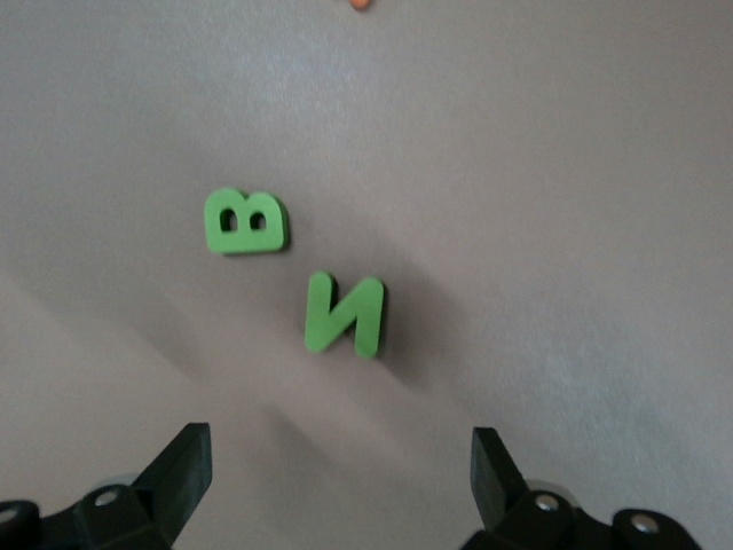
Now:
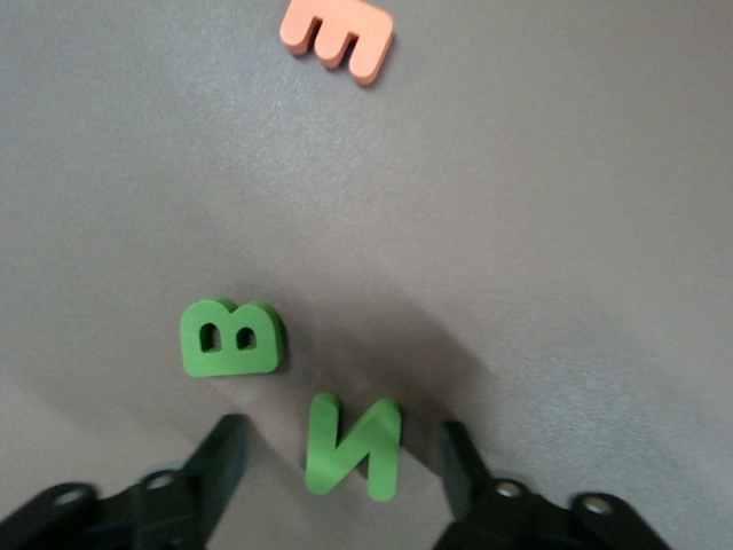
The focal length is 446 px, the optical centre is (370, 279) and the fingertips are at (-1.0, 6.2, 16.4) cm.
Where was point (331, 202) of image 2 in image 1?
[330, 110]
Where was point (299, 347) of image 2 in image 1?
[301, 232]
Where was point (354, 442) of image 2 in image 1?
[345, 308]
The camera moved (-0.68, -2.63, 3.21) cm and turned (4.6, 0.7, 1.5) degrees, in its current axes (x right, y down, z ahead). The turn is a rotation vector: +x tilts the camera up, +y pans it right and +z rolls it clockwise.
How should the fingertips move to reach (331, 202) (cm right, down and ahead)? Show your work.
In image 1: (330, 110)
Lens distortion: small
With the camera's turn undone = (330, 110) rotated by (-4.6, -0.7, -1.5) degrees = (322, 151)
Disparity in y = 151 - 202 = -51 px
Pixels from centre = 151 - 279 = -128 px
Depth = (focal length * move down - pixels from centre * move ahead) / disparity = (446 * (-2.63) - (-128) * 3.21) / (-51) = (-1172.98 - (-410.88)) / (-51) = -762.1 / (-51) = 14.9 cm
Right of the camera = (x - centre x) * depth / focal length = (331 - 370) * 14.9 / 446 = -1.3 cm
Down from the camera = (y - centre y) * depth / focal length = (202 - 279) * 14.9 / 446 = -2.6 cm
Offset = (right, down, depth) - fingertips = (-1.3, -2.6, 14.9) - (-1.0, 6.2, 16.4) = (-0.3, -8.8, -1.5) cm
Would the fingertips close on that exact spot? no
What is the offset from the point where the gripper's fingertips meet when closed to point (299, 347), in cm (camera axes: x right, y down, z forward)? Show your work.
In image 1: (301, 232)
Lens distortion: small
With the camera's turn undone = (301, 232) rotated by (-4.6, -0.7, -1.5) degrees = (295, 270)
Disparity in y = 270 - 347 = -77 px
Pixels from centre = 270 - 279 = -9 px
Depth = (focal length * move down - pixels from centre * move ahead) / disparity = (446 * (-2.63) - (-9) * 3.21) / (-77) = (-1172.98 - (-28.89)) / (-77) = -1144.09 / (-77) = 14.9 cm
Right of the camera = (x - centre x) * depth / focal length = (299 - 370) * 14.9 / 446 = -2.4 cm
Down from the camera = (y - centre y) * depth / focal length = (347 - 279) * 14.9 / 446 = 2.3 cm
Offset = (right, down, depth) - fingertips = (-2.4, 2.3, 14.9) - (-1.0, 6.2, 16.4) = (-1.4, -3.9, -1.5) cm
Would the fingertips close on that exact spot? no
